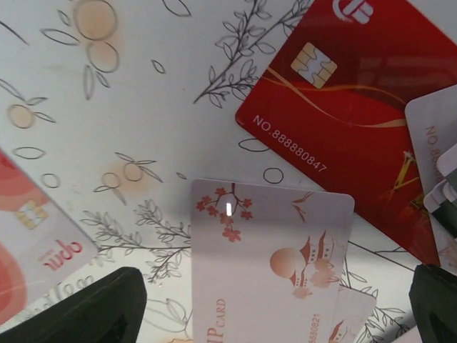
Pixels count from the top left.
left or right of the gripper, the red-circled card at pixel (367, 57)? right
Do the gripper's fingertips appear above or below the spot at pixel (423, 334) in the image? The gripper's fingertips appear above the spot at pixel (423, 334) in the image.
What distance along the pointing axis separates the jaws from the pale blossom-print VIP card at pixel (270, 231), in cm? About 1.5 cm along the axis.
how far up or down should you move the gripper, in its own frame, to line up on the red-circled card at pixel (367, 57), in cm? It's 6.4 cm up in the gripper's frame.
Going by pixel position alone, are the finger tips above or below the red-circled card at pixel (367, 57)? The finger tips appear below the red-circled card at pixel (367, 57) in the photo.
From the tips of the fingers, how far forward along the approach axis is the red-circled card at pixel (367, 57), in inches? Around 0.7 in to go.
